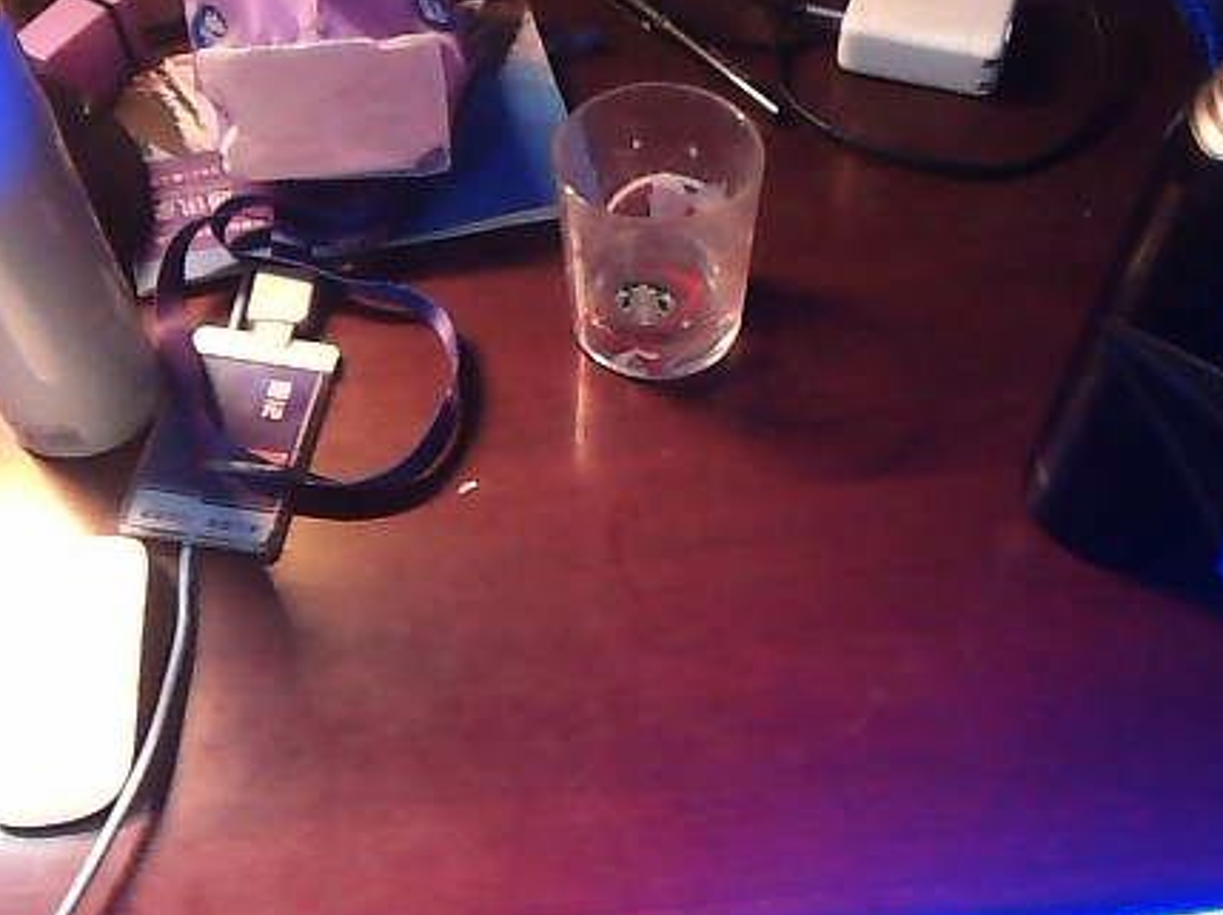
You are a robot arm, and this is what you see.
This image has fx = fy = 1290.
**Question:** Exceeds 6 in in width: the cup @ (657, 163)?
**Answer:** No

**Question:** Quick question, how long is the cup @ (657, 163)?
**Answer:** Approx. 4.5 in

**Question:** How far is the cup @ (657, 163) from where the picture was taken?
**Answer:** Approx. 20.4 in

